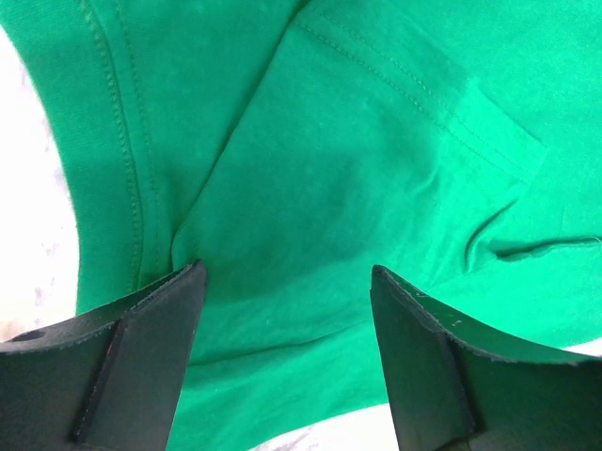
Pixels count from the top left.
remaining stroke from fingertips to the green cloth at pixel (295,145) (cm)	3.6
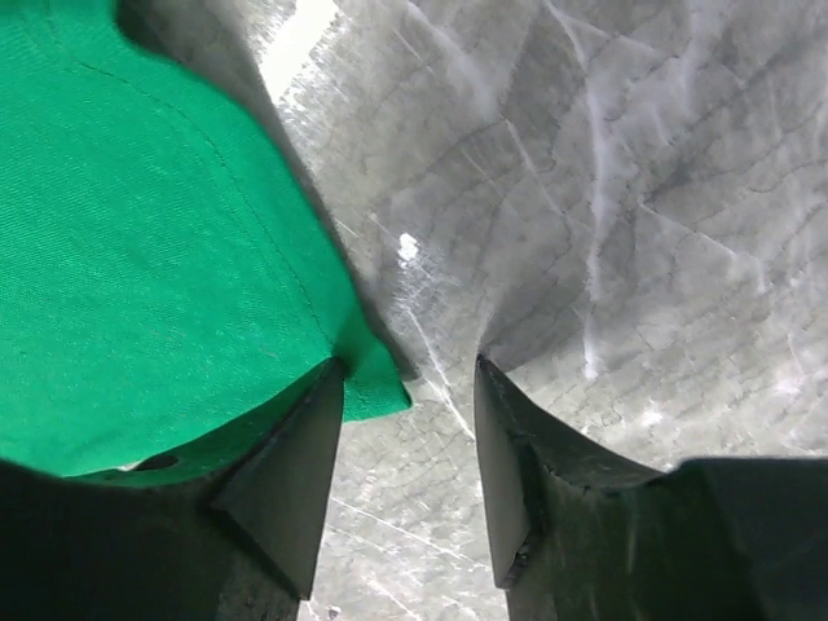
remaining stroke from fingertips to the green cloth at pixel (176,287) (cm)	1.3
